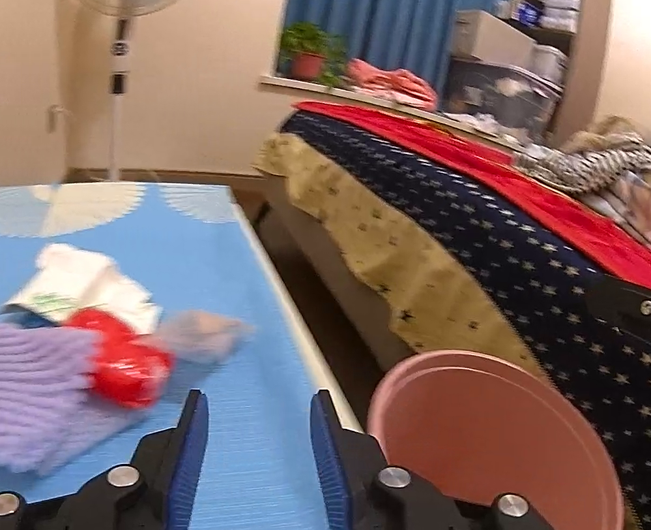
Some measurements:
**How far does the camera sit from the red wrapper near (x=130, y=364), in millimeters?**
Around 202 mm.

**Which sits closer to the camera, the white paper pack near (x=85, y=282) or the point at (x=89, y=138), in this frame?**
The closer one is the white paper pack near (x=85, y=282).

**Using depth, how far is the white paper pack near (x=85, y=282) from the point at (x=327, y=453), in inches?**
I'd say 10.2 in.

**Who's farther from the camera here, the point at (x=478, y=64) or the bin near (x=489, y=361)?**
It would be the point at (x=478, y=64).

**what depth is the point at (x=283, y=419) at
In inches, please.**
It's about 9.4 in away.

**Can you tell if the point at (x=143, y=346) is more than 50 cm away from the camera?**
no

